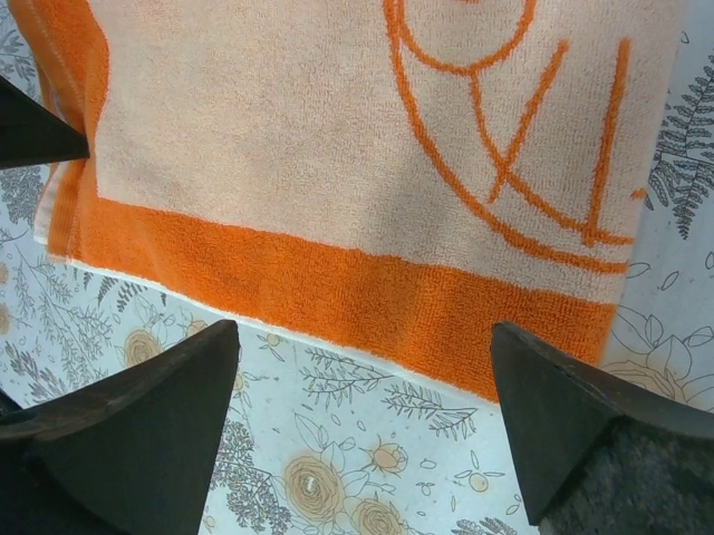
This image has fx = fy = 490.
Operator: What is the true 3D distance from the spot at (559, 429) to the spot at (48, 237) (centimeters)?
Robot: 35.3 cm
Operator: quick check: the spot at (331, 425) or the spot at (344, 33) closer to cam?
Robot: The spot at (344, 33)
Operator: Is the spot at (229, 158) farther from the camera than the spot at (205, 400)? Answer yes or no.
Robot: Yes
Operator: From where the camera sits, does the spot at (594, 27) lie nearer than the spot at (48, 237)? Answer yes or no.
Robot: Yes
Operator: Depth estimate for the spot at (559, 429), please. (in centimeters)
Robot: 9.6 cm
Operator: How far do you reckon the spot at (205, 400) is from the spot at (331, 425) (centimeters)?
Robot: 15.5 cm
